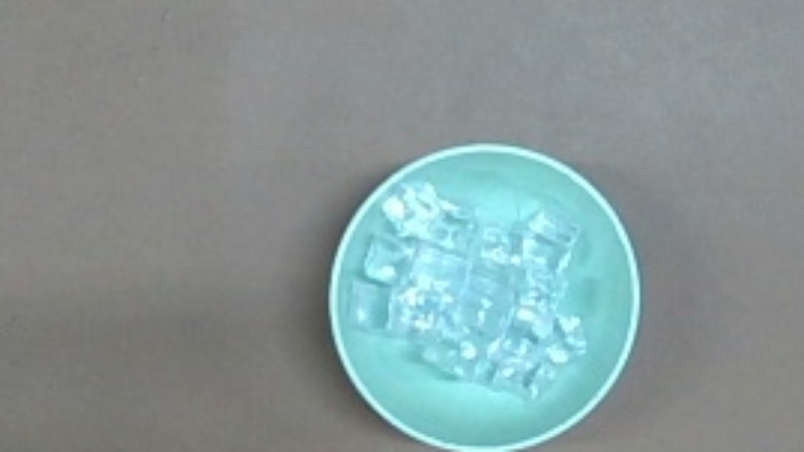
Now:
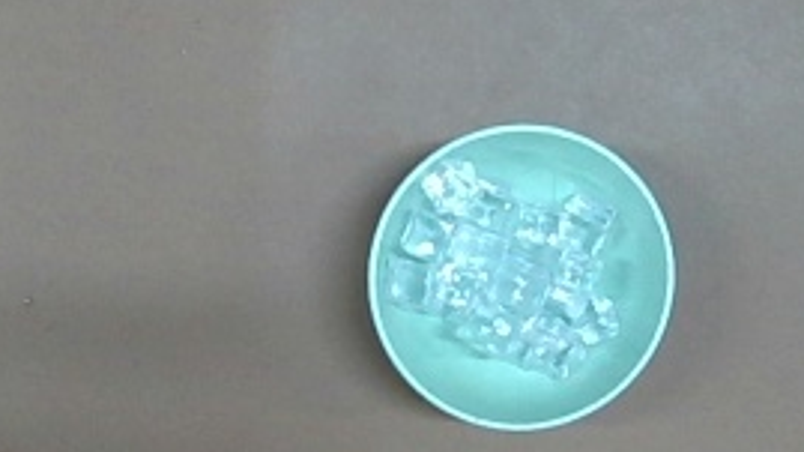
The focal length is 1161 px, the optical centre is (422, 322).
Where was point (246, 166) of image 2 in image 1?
[207, 193]
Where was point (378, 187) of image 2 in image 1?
[339, 209]
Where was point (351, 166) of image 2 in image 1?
[312, 190]
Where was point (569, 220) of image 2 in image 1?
[533, 238]
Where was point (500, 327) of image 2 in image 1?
[466, 349]
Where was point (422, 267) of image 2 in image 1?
[386, 291]
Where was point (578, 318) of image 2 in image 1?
[545, 338]
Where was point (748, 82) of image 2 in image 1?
[711, 93]
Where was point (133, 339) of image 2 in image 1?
[98, 371]
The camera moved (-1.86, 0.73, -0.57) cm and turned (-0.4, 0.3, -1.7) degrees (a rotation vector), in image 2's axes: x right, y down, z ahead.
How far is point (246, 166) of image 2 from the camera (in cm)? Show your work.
Same point in image 1: (207, 193)
Lens distortion: small
With the camera's turn undone = (207, 193) rotated by (0.4, -0.3, 1.7) degrees = (205, 178)
Shift in x = 205 − 246 = -41 px
Pixels from centre = 205 − 422 = -217 px
Depth = (focal length × move right − pixels from centre × move ahead) / shift = (1161 × (-1.86) − (-217) × (-0.57)) / (-41) = (-2159.46 − 123.69) / (-41) = -2283.15 / (-41) = 55.7 cm
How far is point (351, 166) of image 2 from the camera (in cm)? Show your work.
Same point in image 1: (312, 190)
Lens distortion: small
With the camera's turn undone = (312, 190) rotated by (0.4, -0.3, 1.7) degrees = (310, 178)
Shift in x = 310 − 351 = -41 px
Pixels from centre = 310 − 422 = -112 px
Depth = (focal length × move right − pixels from centre × move ahead) / shift = (1161 × (-1.86) − (-112) × (-0.57)) / (-41) = (-2159.46 − 63.84) / (-41) = -2223.3 / (-41) = 54.2 cm
